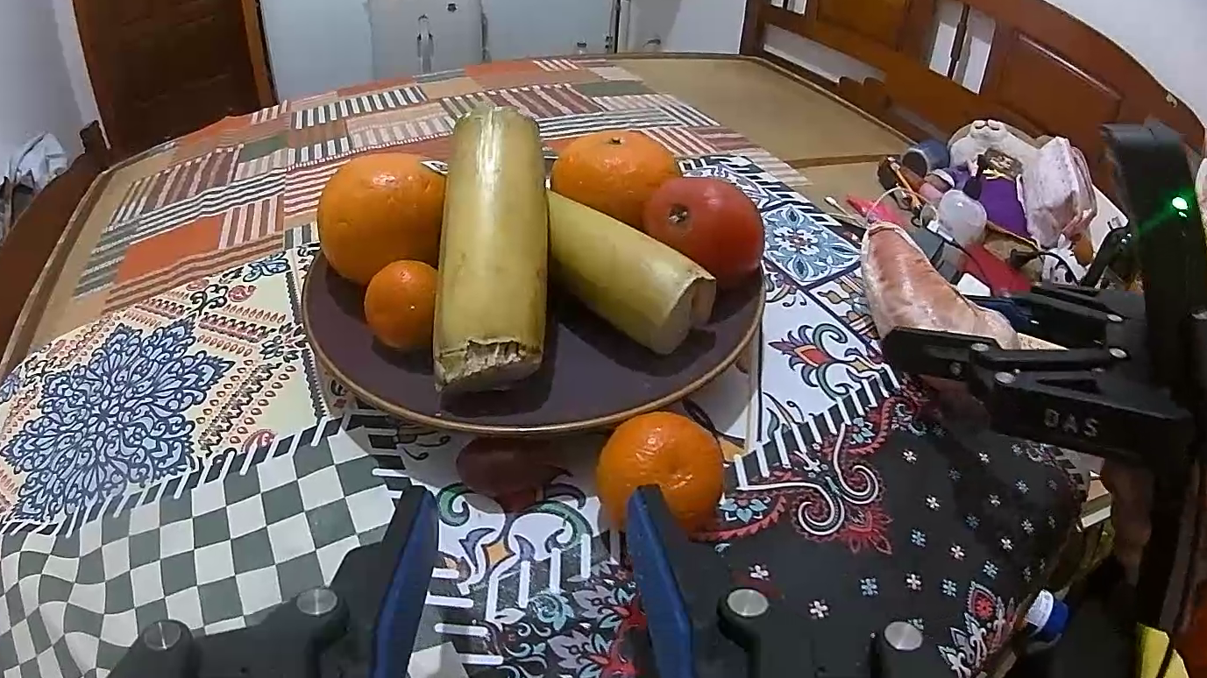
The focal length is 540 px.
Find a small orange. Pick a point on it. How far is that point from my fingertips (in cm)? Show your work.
Where the fingertips would meet: at (533, 503), depth ≈ 13.1 cm
Small orange: at (663, 448), depth ≈ 14.0 cm
Ahead = object depth - fingertip depth = 14.0 - 13.1 = 0.9 cm
Right of the fingertips ≈ 3.4 cm
Down from the fingertips ≈ -1.2 cm
Total distance = sqrt(ahead^2 + right^2 + down^2) = sqrt(0.9^2 + 3.4^2 + (-1.2)^2) = 3.7 cm
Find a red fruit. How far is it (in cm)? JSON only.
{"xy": [706, 219], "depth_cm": 19.0}
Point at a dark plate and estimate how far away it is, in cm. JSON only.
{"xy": [594, 377], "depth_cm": 19.0}
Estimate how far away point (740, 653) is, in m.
0.067
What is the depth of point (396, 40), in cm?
147.1
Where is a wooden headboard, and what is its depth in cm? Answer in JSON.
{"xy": [876, 2], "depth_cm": 94.5}
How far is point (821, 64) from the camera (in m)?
1.225
